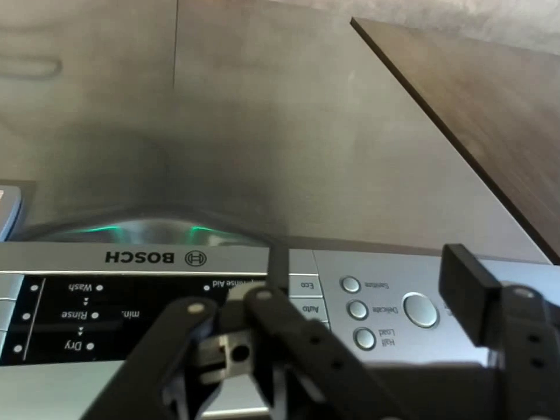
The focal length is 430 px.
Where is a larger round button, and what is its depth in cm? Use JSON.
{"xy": [421, 310], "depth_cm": 25.0}
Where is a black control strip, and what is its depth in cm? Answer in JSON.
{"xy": [118, 317], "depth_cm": 20.4}
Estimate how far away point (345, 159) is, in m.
0.379
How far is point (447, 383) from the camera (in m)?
0.091
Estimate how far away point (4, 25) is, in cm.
44.0
